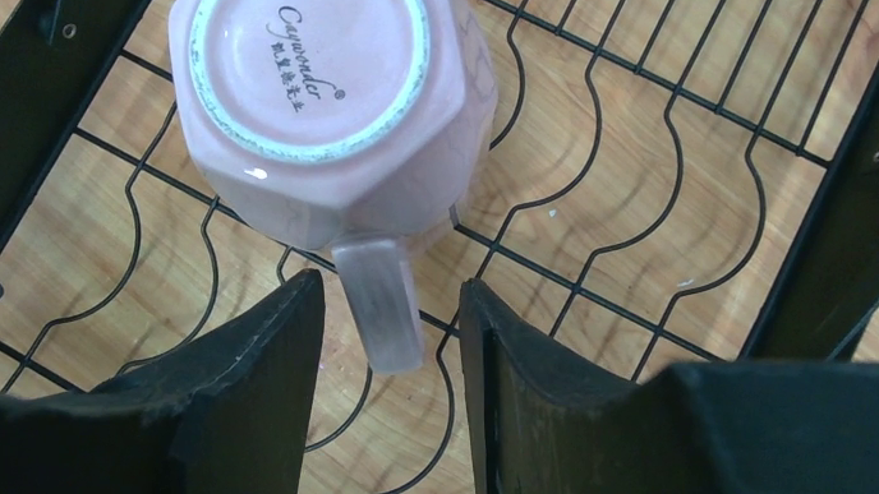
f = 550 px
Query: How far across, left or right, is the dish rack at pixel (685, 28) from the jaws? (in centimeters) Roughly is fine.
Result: My estimate is 13 cm to the right.
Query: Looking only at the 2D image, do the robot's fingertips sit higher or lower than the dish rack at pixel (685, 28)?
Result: The robot's fingertips are lower in the 2D image.
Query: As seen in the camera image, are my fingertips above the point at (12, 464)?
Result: Yes.
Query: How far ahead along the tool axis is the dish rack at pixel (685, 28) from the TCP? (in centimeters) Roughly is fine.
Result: 14 cm along the approach axis.
